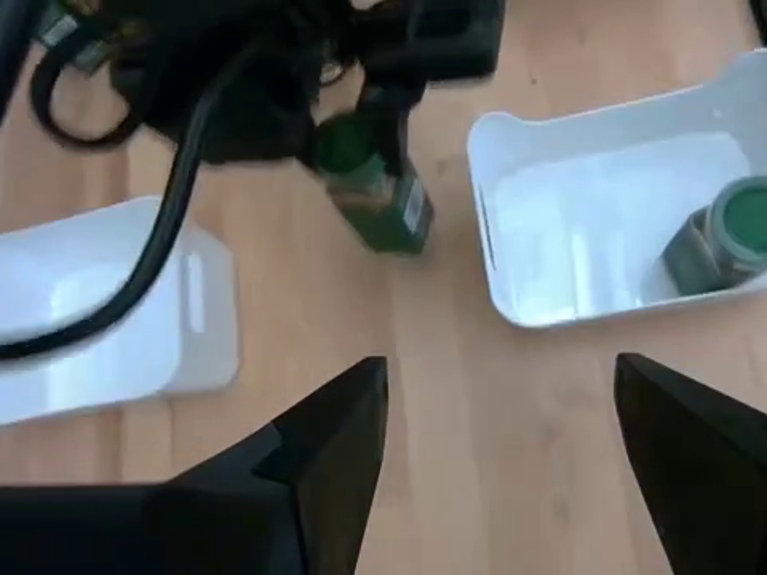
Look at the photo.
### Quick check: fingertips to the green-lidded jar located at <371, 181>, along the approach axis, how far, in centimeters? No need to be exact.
Along where the gripper points, the separation between its tips and the green-lidded jar located at <371, 181> is 19 cm.

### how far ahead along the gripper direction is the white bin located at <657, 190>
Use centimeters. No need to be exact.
The remaining forward travel before the fingers are even with the white bin located at <657, 190> is 27 cm.

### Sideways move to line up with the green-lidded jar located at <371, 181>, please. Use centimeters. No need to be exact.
The arm's lateral step to align the jaws with the green-lidded jar located at <371, 181> is 5 cm left.

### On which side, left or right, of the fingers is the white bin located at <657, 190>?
To line up with the white bin located at <657, 190>, the gripper must shift right.

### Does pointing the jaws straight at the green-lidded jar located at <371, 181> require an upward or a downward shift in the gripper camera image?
Judging by the wrist camera, the tool tip reaches alignment with the green-lidded jar located at <371, 181> by moving up.

